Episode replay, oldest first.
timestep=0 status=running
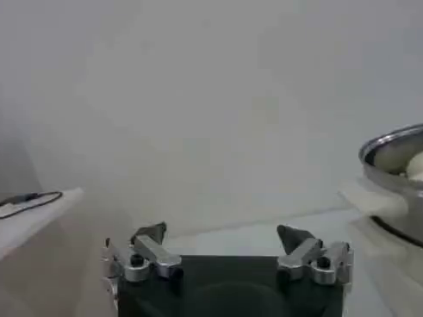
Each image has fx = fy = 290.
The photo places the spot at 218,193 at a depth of 28.5 inches.
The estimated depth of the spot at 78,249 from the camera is 32.6 inches.
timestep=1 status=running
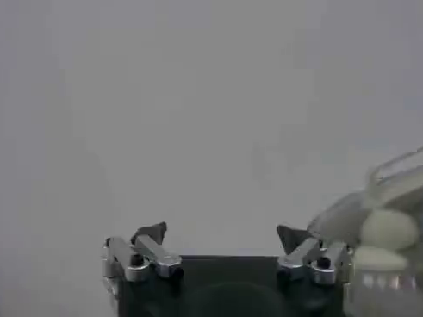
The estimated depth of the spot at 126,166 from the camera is 21.3 inches.
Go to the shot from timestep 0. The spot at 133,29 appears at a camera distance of 25.5 inches.
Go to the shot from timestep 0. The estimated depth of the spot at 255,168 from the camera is 27.3 inches.
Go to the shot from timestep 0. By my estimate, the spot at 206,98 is 26.2 inches from the camera.
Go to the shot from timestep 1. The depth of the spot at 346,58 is 21.8 inches.
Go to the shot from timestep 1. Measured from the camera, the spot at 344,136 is 22.6 inches away.
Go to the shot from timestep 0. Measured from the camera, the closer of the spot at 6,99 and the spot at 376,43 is the spot at 376,43.
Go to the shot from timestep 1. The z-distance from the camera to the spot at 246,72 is 21.2 inches.
